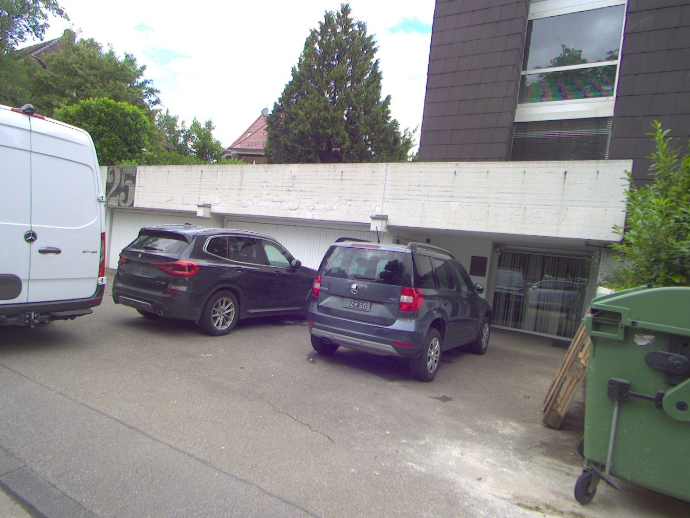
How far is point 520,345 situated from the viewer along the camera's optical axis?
8828mm

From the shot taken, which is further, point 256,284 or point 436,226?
point 436,226

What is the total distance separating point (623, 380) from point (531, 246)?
8382 millimetres

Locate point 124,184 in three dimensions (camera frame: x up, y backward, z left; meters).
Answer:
(2.36, -13.79, 7.31)

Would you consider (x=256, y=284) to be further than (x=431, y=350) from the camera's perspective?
Yes

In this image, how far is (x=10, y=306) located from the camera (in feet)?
14.2

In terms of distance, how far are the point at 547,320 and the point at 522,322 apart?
53 centimetres

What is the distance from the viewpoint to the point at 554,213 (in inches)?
312

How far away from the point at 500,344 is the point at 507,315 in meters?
2.53

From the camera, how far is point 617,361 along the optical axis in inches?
110

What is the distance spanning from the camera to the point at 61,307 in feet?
15.7

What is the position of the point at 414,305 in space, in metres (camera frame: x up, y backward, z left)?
(-0.54, -5.10, -0.81)

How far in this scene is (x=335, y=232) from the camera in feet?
35.1

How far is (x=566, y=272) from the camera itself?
10.4 metres

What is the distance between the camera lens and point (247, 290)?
23.0 ft

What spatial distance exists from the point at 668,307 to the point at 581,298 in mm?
8534

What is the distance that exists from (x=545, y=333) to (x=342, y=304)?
23.1 ft

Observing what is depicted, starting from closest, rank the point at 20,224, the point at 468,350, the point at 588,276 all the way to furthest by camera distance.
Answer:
1. the point at 20,224
2. the point at 468,350
3. the point at 588,276

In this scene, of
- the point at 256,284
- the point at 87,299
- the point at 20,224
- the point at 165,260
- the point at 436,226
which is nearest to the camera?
the point at 20,224

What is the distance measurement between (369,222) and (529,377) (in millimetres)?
4657

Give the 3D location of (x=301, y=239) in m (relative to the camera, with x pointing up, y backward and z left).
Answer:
(0.48, -11.17, 1.17)

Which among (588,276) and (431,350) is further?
(588,276)

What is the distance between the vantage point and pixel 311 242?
11012 millimetres
